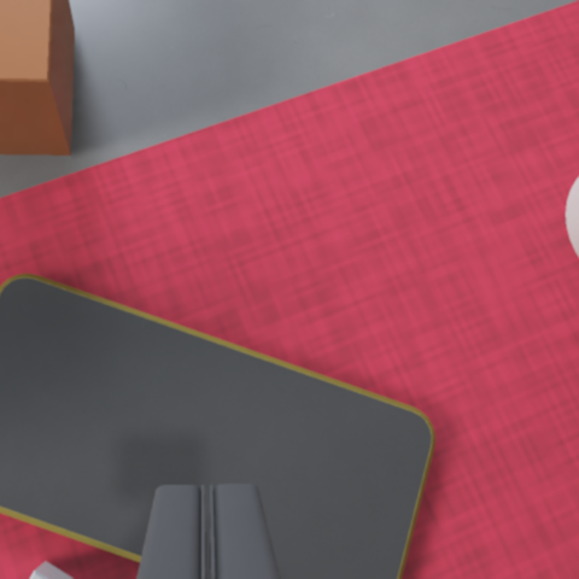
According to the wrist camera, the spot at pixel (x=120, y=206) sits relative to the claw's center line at 2.5 centimeters up.
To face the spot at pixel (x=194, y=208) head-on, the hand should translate 0.3 centimeters to the left and 2.4 centimeters up.
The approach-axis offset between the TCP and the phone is 9.0 centimeters.
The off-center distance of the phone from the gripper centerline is 1.0 centimeters to the left.
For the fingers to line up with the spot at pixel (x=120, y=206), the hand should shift 3.0 centimeters to the left.
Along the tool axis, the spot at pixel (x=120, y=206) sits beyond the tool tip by 13.7 centimeters.
